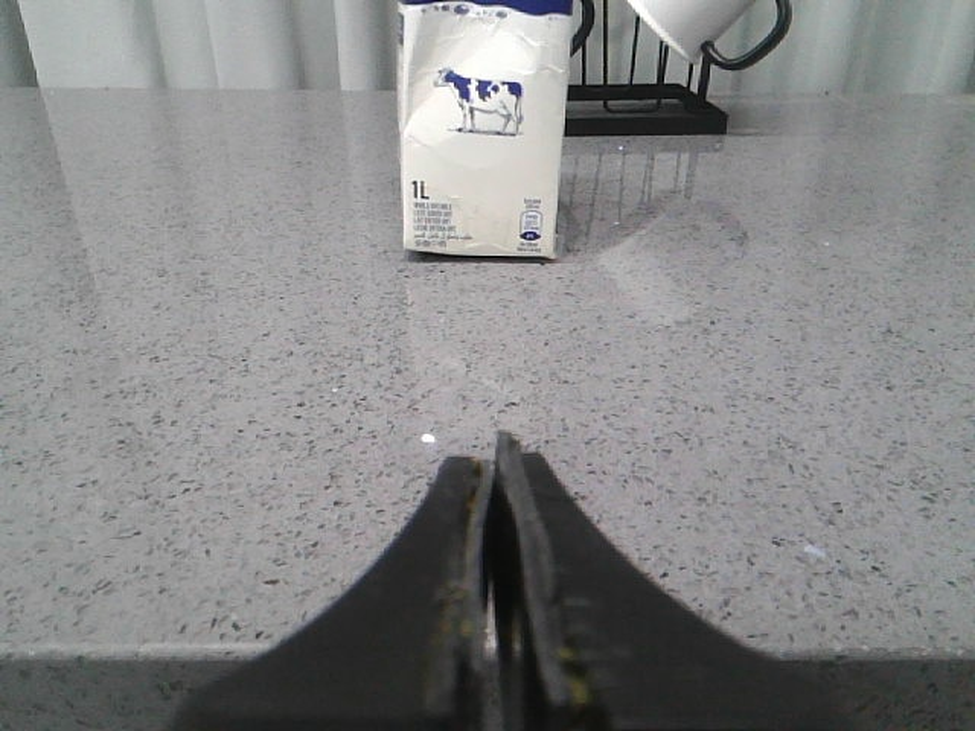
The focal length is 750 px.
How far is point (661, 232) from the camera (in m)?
0.401
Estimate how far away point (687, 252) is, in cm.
37.7
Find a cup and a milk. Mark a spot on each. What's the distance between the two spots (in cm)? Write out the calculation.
Cup: pixel (689, 26), depth ≈ 52.5 cm
Milk: pixel (482, 64), depth ≈ 31.8 cm
Difference in the image plane ≈ 17.4 cm
Depth difference = 52.5 - 31.8 = 20.7 cm
Total distance = √(difference in the image plane² + depth difference²) = √(17.4² + 20.7²) = 27.0 cm
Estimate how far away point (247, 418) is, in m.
0.249
